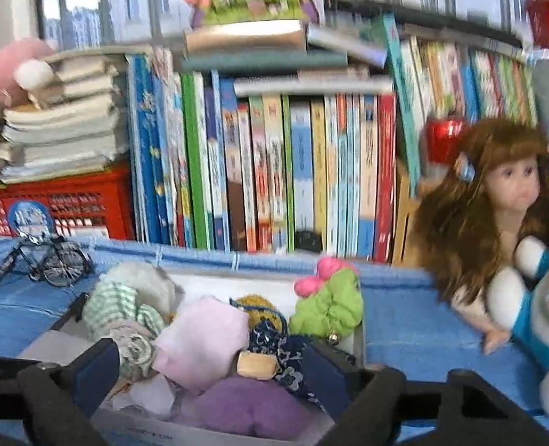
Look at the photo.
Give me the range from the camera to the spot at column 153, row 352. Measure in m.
0.30 m
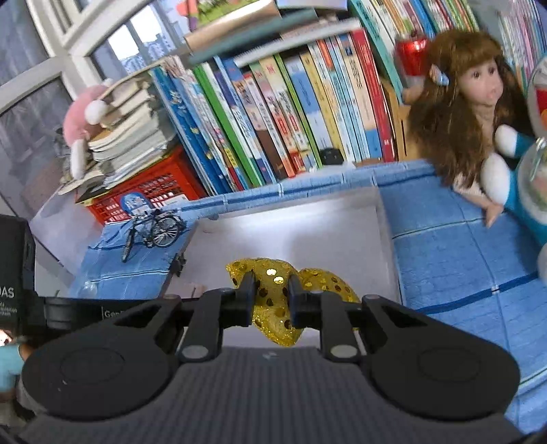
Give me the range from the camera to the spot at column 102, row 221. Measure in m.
0.60 m
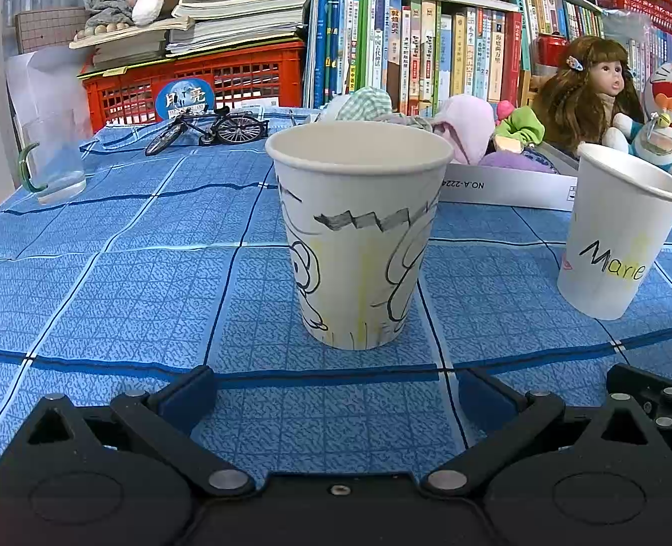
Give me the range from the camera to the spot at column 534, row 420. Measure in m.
0.08 m
